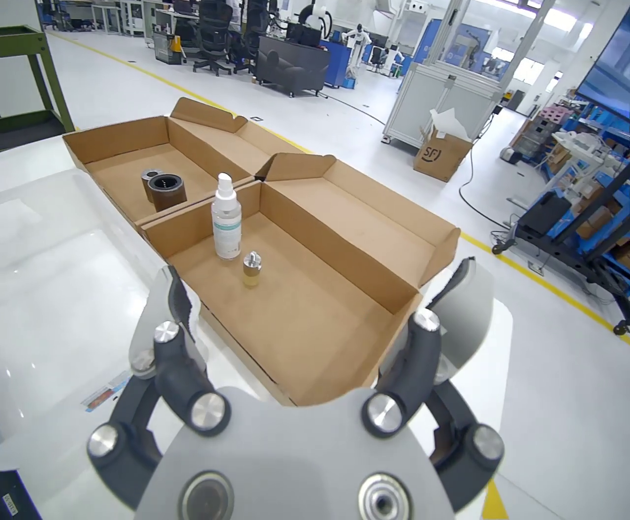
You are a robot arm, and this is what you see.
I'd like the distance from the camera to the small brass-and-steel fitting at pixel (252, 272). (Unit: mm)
Depth: 329 millimeters.

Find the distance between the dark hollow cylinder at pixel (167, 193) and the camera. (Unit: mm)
That's 357 millimeters.

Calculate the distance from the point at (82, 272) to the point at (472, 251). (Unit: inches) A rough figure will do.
Roughly 71 inches.

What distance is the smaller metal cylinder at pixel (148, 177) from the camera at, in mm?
That's 398 millimeters.

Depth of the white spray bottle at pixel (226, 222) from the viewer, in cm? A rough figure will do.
That's 32 centimeters.

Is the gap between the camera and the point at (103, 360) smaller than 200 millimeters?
No

